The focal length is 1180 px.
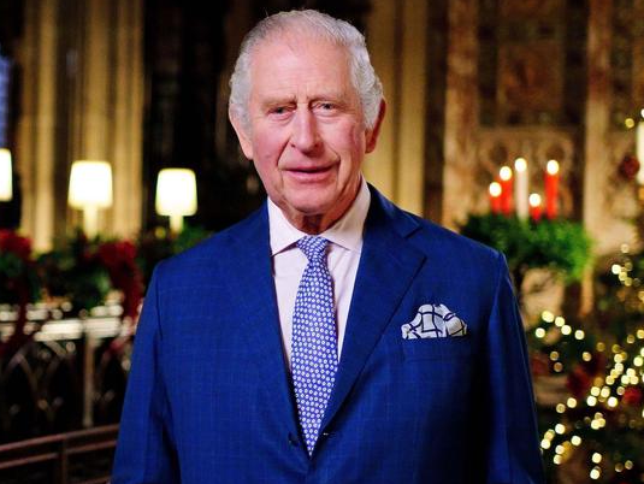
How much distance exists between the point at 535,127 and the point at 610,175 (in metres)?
0.74

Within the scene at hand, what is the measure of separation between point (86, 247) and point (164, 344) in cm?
333

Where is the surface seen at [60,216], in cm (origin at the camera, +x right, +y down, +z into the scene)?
(-234, -23, 1057)

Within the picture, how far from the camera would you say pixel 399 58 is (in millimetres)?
10279

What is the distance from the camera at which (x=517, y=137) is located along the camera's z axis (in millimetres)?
9926

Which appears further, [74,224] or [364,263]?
[74,224]

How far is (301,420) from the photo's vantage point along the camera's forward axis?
1773 mm

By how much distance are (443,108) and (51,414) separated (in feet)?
18.4

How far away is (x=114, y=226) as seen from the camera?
11213 millimetres

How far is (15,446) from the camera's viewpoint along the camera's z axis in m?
4.03

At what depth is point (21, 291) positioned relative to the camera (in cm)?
464

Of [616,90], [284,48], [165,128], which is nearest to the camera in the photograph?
[284,48]

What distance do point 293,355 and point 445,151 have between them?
326 inches

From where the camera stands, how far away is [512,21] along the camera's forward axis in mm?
9997

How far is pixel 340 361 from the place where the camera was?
5.70 ft

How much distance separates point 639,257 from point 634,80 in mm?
5530

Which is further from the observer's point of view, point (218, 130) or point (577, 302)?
point (218, 130)

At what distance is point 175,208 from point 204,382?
7.66 m

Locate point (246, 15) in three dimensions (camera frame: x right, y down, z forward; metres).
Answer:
(-0.81, -2.43, 12.67)

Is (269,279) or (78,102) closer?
(269,279)

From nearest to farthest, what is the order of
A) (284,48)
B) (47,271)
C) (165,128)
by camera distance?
(284,48), (47,271), (165,128)

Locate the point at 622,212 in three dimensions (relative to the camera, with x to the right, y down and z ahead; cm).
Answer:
(244, -24, 963)

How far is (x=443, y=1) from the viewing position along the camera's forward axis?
10.1 meters
